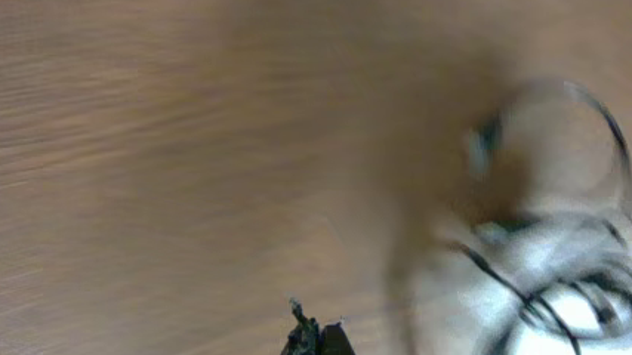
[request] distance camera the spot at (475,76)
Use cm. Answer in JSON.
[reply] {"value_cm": 33.5}
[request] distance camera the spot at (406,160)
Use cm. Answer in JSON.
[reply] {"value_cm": 32.9}
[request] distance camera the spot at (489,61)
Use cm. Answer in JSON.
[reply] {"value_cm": 33.7}
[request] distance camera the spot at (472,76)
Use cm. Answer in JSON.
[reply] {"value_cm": 33.5}
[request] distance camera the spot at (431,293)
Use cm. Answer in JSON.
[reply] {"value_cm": 33.7}
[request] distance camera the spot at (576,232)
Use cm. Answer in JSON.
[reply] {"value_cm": 35.5}
